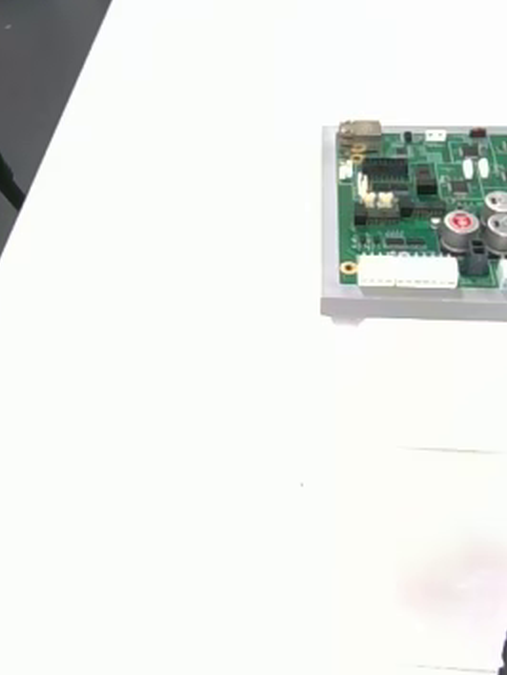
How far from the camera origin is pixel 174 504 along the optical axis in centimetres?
48.5

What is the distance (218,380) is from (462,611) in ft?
0.73

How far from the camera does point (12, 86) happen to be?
6.615ft

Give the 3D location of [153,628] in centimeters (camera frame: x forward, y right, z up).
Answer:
(43.6, -5.8, -16.9)

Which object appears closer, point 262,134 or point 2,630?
point 2,630

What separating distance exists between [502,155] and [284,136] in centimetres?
29.4

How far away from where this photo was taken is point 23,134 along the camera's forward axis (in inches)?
73.36

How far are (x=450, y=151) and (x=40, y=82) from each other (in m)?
1.81

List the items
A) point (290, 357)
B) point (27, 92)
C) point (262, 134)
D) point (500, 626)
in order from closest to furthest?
point (500, 626) → point (290, 357) → point (262, 134) → point (27, 92)

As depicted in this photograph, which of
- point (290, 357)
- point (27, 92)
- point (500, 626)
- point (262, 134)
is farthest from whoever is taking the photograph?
point (27, 92)

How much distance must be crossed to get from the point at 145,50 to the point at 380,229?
0.54 metres

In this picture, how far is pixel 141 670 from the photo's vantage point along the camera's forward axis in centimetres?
42.1

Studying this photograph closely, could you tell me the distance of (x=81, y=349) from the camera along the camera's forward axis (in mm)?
571

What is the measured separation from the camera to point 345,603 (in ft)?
1.45

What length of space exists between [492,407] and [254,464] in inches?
6.18

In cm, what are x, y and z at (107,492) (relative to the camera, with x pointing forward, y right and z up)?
(49.4, -9.6, -10.2)

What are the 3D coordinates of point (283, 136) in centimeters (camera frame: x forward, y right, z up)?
(71.7, 2.8, 19.4)

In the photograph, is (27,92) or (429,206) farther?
(27,92)

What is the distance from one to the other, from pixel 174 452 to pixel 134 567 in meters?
0.08

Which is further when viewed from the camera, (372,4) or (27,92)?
(27,92)

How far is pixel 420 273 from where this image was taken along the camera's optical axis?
1.261 ft

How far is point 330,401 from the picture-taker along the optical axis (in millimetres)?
528

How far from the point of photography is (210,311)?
0.59 m
